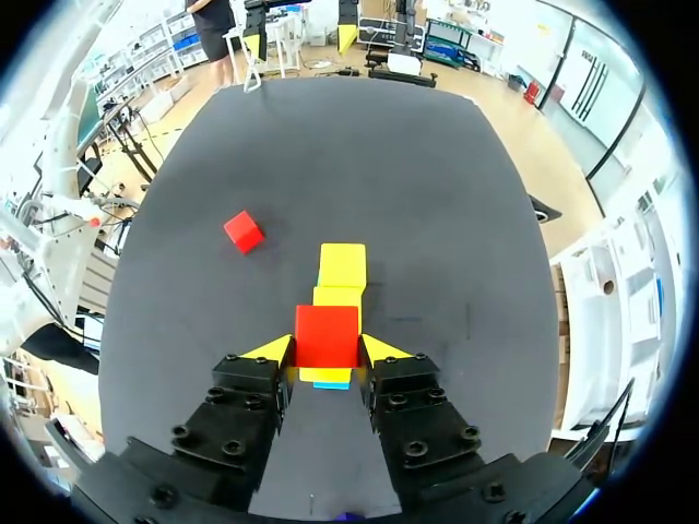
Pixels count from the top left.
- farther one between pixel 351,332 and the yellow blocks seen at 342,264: The yellow blocks seen at 342,264.
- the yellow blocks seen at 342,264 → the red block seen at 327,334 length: 68 mm.
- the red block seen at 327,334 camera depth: 109 mm.
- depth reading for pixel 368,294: 228 mm.
